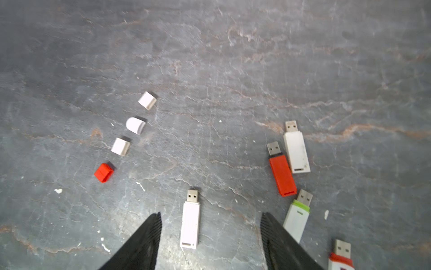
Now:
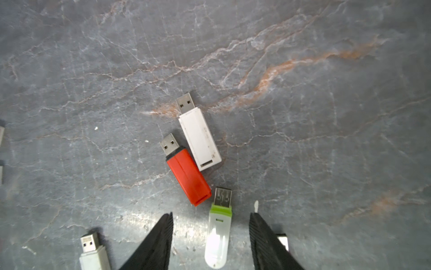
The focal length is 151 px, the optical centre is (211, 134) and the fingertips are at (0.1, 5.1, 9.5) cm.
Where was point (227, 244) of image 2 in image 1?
[301, 233]
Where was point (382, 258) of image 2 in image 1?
out of view
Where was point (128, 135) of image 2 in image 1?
[242, 133]
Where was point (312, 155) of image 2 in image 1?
[376, 191]
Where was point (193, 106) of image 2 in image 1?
[296, 129]
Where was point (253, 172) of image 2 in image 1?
[328, 189]
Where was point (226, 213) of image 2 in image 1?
[306, 210]
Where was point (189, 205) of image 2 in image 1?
[275, 195]
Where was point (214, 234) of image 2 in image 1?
[293, 222]
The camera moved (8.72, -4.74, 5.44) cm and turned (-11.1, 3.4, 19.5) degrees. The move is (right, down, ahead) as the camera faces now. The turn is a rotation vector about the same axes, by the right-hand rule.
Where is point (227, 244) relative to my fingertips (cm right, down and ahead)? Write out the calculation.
Same point in image 1: (301, 233)
Lens distortion: small
Corrected for the turn = (301, 233) rotated by (11.1, -3.4, -19.5) degrees = (303, 164)
Parallax in y = 164 - 244 = -80 px
Pixels from centre = 164 - 134 = 30 px
Depth = (focal length × move down - pixels from centre × move ahead) / parallax = (151 × (-4.74) - 30 × 5.44) / (-80) = (-715.74 - 163.2) / (-80) = -878.94 / (-80) = 11.0 cm
Right of the camera ≈ 1.2 cm
Down from the camera ≈ 7.5 cm
From the fingertips = (right, down, depth) - fingertips = (1.2, 7.5, 11.0) - (0.1, 5.1, 9.5) = (1.1, 2.4, 1.5) cm
Between the fingers? no
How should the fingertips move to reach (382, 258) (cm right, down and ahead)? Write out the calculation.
Same point in image 1: out of view, so can't triangulate
Depth by eye ≈ 10.3 cm
Right of the camera ≈ 11.7 cm
Down from the camera ≈ 7.9 cm
From the fingertips = (right, down, depth) - fingertips = (11.7, 7.9, 10.3) - (0.1, 5.1, 9.5) = (11.6, 2.8, 0.8) cm
Between the fingers? no
